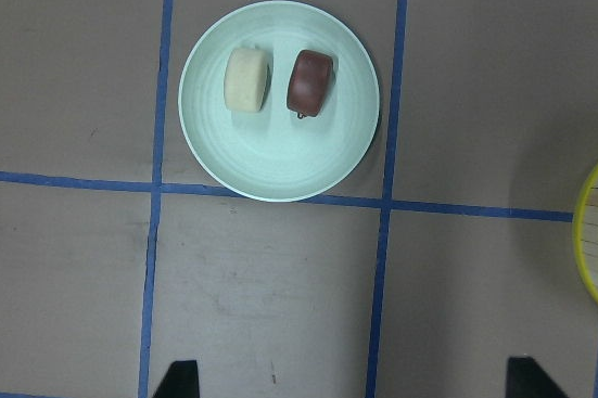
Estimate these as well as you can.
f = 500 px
What translation, sideways and vertical only, points the jaws at the green plate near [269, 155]? No need to be exact. The alignment correction needed for the green plate in the gripper frame is 5 cm left and 5 cm up.
How much further along its pointing direction must the tool tip go to reach the level of the green plate? No need to be exact. Along where the gripper points, the separation between its tips and the green plate is 37 cm.
